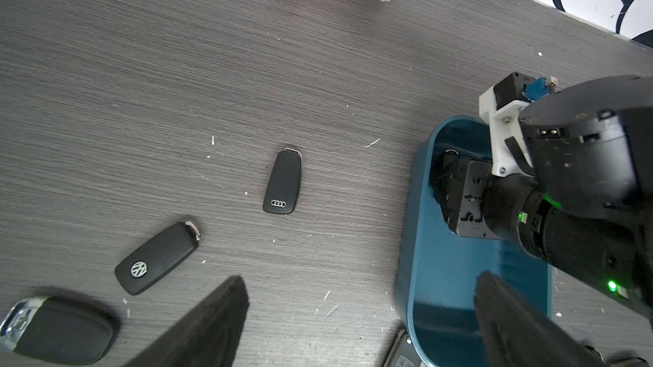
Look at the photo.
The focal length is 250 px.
Is the black car key seen at x=145, y=266 leftward or rightward of the gripper?
left

Is the black car key seen at x=145, y=266 beyond where the jaws end up after a 7 in advance along their pointing direction? Write 1 for yes and 0 for no.
0

